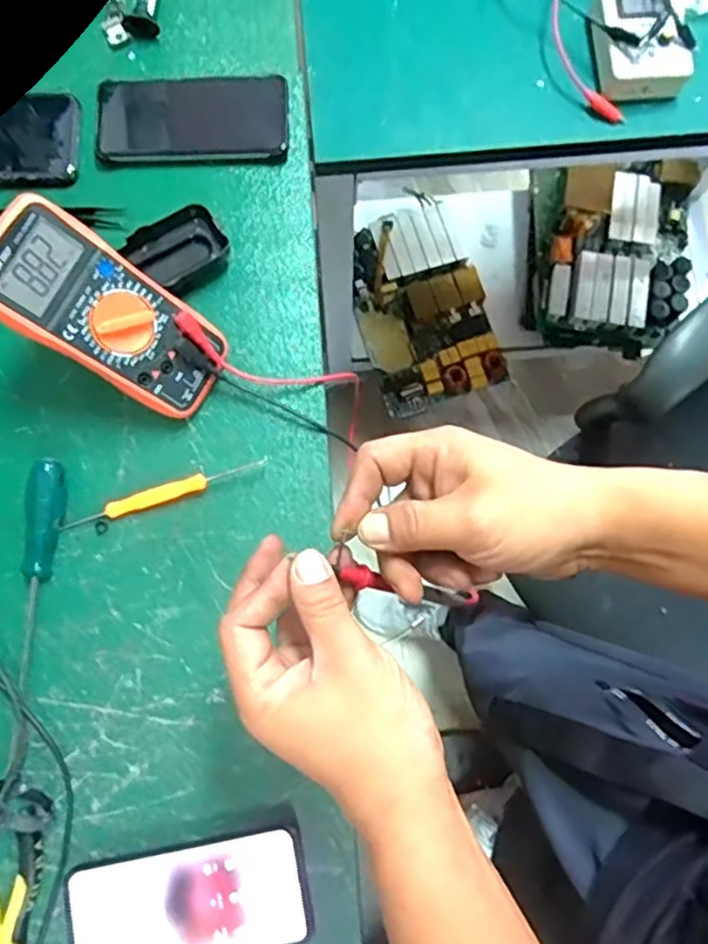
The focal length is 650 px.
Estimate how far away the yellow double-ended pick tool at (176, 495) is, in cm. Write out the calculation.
Edge pixels: (94, 527), (267, 457)
Real size across the view ≈ 14.2 cm
Size in pixels = √((267 − 94)² + (527 − 457)²) = 187 px
Distance from the camera = focal length × real size / size in pixels = 650 × 14.2 / 187 = 49.4 cm
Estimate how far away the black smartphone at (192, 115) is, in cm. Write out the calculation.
Edge pixels: (97, 122), (288, 118)
Real size across the view ≈ 16.2 cm
Size in pixels = √((288 − 97)² + (122 − 118)²) = 191 px
Distance from the camera = focal length × real size / size in pixels = 650 × 16.2 / 191 = 55.1 cm
